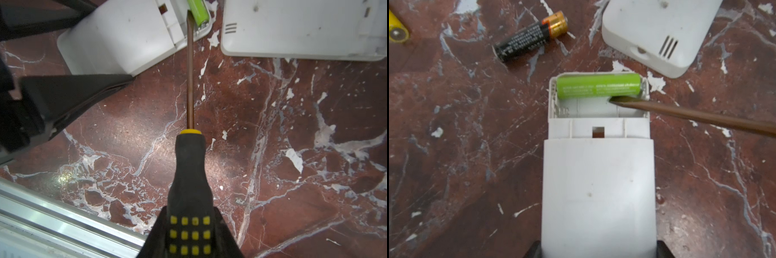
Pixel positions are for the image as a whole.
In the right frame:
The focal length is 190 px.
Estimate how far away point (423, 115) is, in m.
0.108
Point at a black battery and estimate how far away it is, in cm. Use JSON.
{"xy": [531, 36], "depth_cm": 10.3}
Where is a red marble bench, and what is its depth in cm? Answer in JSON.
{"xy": [449, 167], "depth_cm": 10.5}
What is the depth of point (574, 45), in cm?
11.2
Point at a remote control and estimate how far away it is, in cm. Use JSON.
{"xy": [598, 196], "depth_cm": 8.5}
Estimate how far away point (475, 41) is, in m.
0.113
